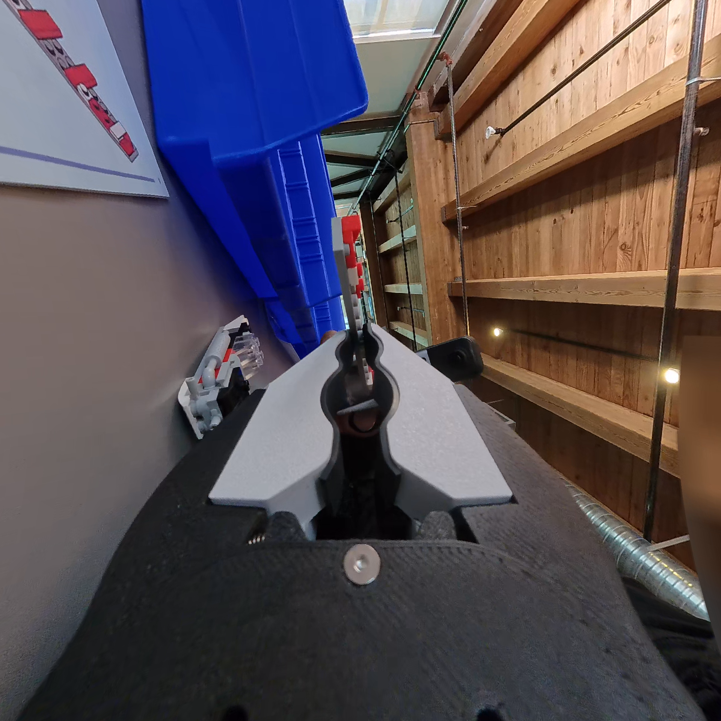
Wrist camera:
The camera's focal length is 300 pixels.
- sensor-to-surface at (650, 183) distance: 2275 mm
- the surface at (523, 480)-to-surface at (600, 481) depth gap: 3220 mm
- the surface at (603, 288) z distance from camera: 2476 mm
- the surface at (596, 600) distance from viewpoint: 49 mm
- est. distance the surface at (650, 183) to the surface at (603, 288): 790 mm
